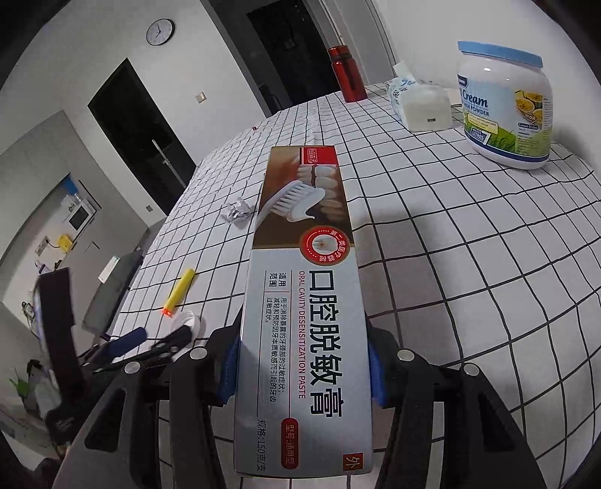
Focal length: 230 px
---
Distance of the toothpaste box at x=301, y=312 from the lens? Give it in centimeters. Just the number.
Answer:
9.7
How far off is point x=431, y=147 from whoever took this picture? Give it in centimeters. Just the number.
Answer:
27.0
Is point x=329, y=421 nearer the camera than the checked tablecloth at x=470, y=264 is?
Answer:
Yes
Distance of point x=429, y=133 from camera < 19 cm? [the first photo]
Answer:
No
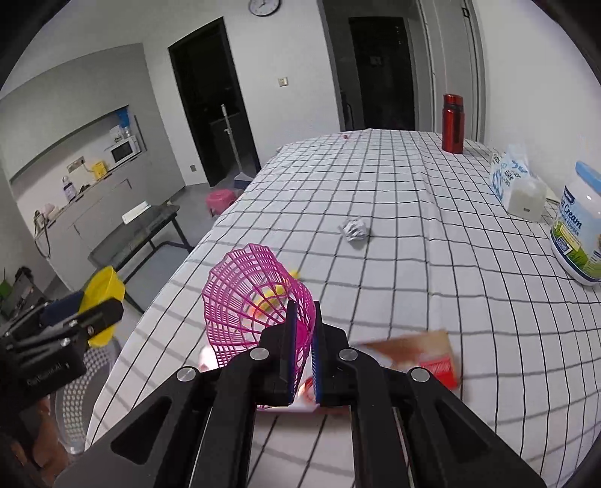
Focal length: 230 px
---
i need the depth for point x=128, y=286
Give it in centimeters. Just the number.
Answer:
153.2
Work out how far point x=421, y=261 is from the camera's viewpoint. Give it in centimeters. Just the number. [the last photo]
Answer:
25.7
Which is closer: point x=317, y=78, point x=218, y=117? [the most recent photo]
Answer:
point x=317, y=78
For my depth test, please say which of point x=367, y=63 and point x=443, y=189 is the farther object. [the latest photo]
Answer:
point x=367, y=63
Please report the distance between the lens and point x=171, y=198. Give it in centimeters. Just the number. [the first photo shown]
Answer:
269.6
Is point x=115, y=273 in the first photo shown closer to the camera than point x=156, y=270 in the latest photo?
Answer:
Yes
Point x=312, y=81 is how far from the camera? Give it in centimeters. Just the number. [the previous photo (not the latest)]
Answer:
263.0
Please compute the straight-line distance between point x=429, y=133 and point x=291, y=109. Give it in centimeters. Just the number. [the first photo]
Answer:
66.2
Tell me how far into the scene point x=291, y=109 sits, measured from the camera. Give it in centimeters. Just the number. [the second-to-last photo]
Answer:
77.9
